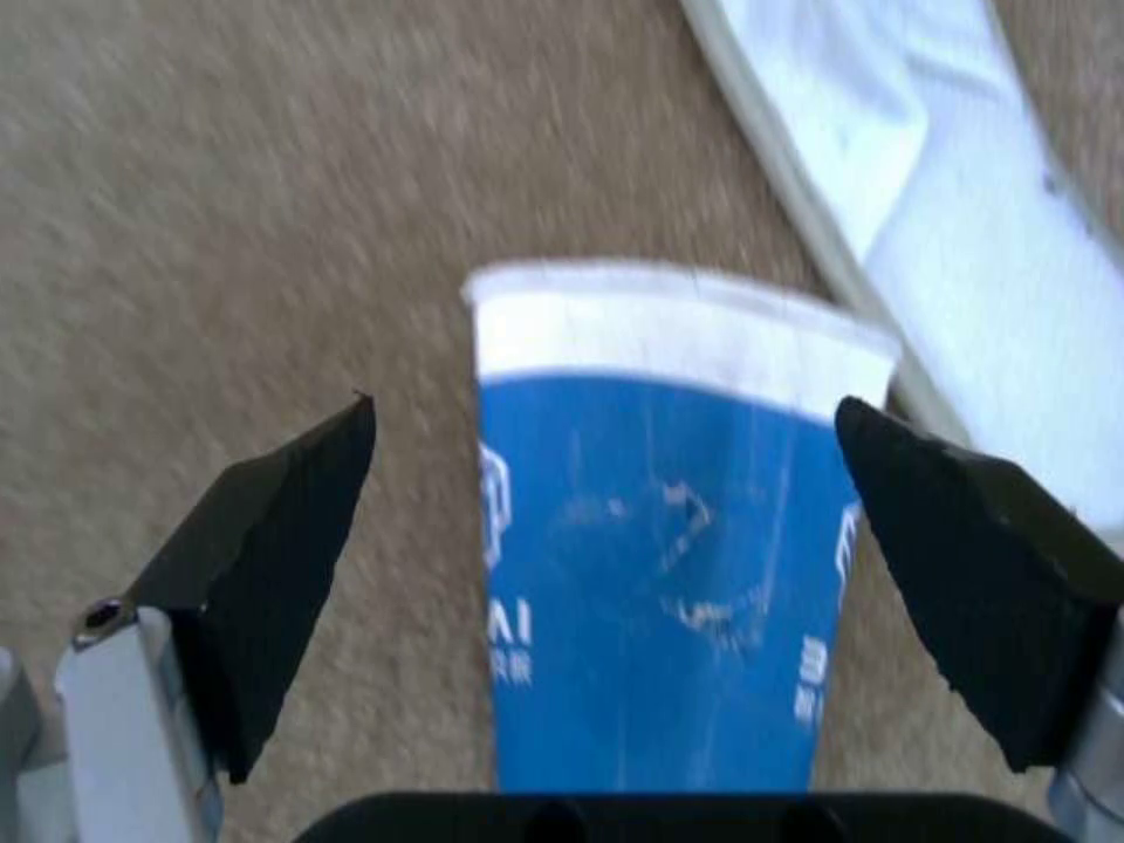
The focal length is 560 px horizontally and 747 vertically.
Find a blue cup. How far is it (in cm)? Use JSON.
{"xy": [656, 563], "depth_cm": 14.2}
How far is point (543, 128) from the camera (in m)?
0.174
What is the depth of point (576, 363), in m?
0.143
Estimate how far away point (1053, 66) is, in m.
0.206
